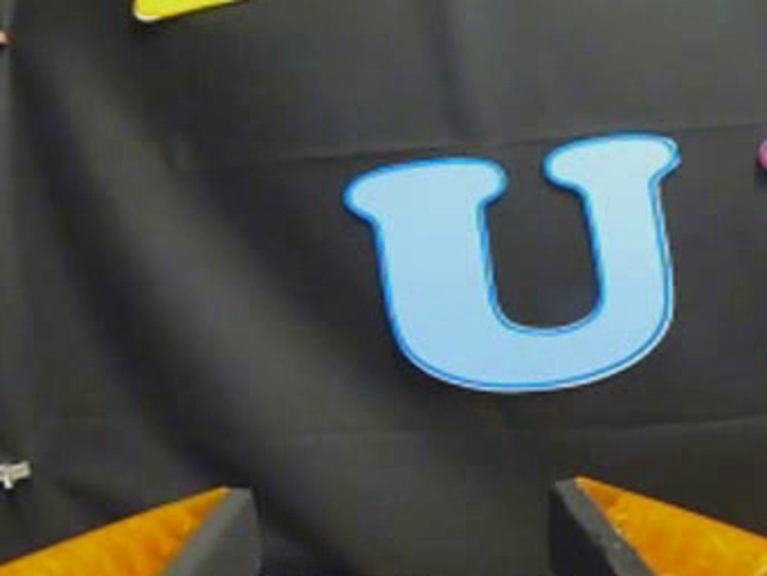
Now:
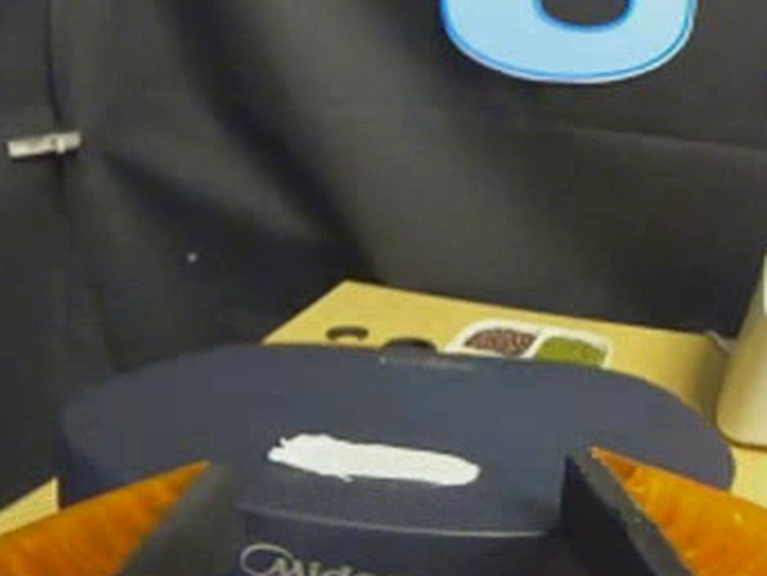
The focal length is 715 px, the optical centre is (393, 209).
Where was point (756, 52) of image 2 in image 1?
[749, 313]
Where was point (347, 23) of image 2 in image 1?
[290, 345]
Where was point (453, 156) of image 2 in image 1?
[430, 477]
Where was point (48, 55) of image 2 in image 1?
out of view
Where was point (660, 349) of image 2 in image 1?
out of view
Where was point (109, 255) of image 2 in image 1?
out of view
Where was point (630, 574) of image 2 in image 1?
on the gripper
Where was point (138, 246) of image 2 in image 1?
out of view
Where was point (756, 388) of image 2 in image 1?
out of view
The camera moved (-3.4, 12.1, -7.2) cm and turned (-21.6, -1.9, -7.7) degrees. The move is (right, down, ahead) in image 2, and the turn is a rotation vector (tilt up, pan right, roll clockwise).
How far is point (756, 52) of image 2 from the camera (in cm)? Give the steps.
In image 1: (749, 313)
Lens distortion: too large to triangulate
Depth ≈ 73.6 cm
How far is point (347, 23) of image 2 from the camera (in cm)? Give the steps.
In image 1: (290, 345)
Lens distortion: too large to triangulate
Depth ≈ 86.5 cm
